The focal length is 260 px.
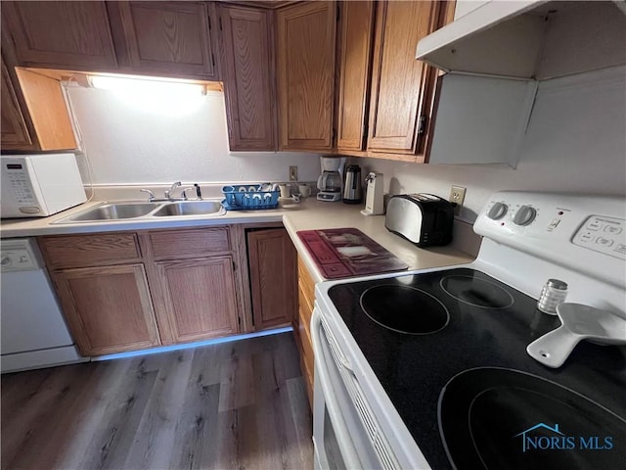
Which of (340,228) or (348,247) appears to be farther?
(340,228)

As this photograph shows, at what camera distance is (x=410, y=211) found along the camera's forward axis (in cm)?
108

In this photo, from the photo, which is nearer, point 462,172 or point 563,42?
point 563,42

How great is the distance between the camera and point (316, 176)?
7.09 ft

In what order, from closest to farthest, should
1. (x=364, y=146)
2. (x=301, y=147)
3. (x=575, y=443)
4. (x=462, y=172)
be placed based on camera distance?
(x=575, y=443) → (x=462, y=172) → (x=364, y=146) → (x=301, y=147)

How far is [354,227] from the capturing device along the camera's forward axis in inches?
51.5

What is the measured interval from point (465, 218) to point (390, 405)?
0.88m

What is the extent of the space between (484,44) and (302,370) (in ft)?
5.32

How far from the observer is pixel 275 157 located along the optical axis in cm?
203

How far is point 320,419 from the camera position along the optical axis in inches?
33.6

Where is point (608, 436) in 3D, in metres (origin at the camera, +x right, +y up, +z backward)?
(0.44, -0.30, -0.38)

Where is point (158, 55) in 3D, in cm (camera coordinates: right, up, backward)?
(-87, 101, -144)

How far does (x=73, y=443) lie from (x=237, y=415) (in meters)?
0.74

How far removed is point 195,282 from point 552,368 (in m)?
1.64

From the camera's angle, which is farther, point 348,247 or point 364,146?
point 364,146

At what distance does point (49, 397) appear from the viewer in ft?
4.61

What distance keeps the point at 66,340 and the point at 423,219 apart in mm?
2096

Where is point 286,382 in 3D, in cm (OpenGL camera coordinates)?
(-16, -86, -150)

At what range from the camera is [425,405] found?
1.35ft

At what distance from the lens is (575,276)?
0.61 meters

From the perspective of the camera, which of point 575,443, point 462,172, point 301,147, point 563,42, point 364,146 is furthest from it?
point 301,147

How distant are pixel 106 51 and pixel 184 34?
417 millimetres

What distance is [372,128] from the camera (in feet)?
3.94
